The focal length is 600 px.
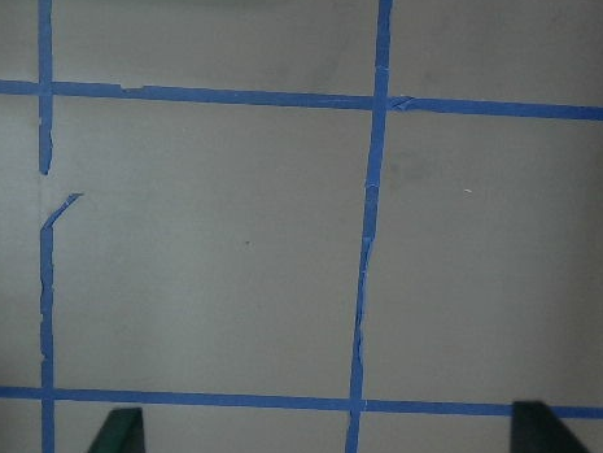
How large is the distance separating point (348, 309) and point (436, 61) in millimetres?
198

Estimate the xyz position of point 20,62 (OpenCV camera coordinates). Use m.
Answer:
(-0.203, -0.118, 0.422)

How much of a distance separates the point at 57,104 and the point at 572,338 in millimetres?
435

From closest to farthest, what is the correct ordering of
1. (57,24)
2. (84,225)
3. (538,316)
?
(57,24), (84,225), (538,316)

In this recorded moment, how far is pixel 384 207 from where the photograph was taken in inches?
18.08

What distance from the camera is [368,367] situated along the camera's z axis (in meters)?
0.484

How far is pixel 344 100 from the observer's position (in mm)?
441

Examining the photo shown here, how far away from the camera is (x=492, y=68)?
1.453ft

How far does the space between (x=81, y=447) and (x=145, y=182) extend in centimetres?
22.2

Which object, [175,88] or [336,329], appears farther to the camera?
[336,329]

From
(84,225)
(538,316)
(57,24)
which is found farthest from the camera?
(538,316)

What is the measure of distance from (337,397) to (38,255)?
0.258 metres

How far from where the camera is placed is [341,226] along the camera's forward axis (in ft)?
1.510

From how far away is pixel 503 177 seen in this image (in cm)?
46.0

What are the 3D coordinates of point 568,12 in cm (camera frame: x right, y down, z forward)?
(19.4, -15.5, 43.8)

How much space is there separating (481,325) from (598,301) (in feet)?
0.307

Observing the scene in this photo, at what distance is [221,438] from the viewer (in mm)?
489

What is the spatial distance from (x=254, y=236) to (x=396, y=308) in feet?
0.406

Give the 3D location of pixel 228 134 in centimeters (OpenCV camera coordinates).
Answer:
(-5.4, -6.8, 44.1)

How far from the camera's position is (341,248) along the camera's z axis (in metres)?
0.464

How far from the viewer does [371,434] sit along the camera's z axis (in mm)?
496

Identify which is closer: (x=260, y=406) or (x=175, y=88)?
(x=175, y=88)

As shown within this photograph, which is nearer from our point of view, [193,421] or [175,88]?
[175,88]
